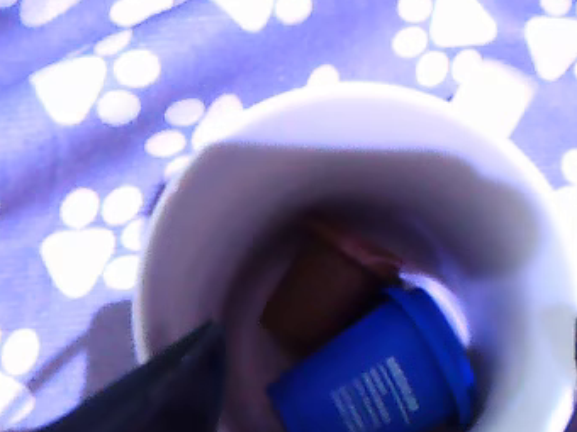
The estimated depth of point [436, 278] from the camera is 21 centimeters.
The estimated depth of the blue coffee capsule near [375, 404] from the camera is 17 centimeters.
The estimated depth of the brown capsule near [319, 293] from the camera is 19 centimeters.
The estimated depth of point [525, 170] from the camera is 15 centimeters.
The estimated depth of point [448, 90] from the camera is 24 centimeters.
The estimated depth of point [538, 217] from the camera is 15 centimeters.
